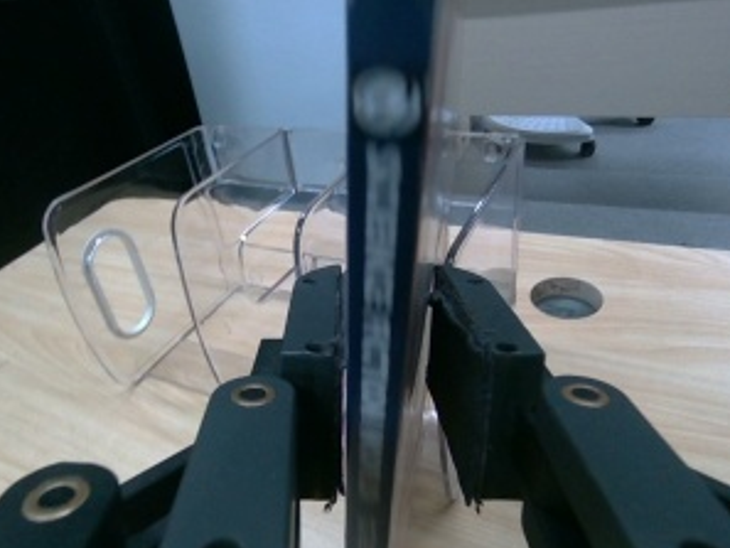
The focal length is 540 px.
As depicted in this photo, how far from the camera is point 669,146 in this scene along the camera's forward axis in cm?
186.2

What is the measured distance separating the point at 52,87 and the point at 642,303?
5.411 ft

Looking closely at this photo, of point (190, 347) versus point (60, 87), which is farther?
point (60, 87)

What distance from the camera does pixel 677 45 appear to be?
4.014 ft

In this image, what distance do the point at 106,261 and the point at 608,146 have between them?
195.0 cm

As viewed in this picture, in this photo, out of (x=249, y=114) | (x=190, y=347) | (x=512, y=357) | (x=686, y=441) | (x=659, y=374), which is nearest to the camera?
(x=512, y=357)

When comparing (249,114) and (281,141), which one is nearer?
(281,141)

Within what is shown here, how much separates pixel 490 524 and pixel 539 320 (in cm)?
15.9

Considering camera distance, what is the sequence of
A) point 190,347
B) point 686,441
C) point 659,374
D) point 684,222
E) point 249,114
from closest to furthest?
point 686,441, point 659,374, point 190,347, point 684,222, point 249,114

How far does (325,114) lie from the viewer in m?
1.726

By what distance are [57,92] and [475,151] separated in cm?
159.6

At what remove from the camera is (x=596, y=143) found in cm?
195.1

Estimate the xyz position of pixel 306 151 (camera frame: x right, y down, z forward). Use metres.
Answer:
(-0.041, -0.083, 0.362)

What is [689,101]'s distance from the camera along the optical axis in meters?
1.282

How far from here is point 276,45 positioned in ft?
5.402

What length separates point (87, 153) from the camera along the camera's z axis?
162.9cm

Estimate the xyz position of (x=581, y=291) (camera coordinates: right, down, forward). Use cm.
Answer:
(15.9, 1.3, 40.0)

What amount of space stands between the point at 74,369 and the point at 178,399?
0.337 ft

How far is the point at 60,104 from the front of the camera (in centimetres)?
151.7

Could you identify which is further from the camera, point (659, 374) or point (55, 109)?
point (55, 109)

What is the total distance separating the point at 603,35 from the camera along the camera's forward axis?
1272 mm

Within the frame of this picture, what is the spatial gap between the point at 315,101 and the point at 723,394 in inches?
62.00

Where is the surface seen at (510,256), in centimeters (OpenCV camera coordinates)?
(8.6, -1.0, 32.2)
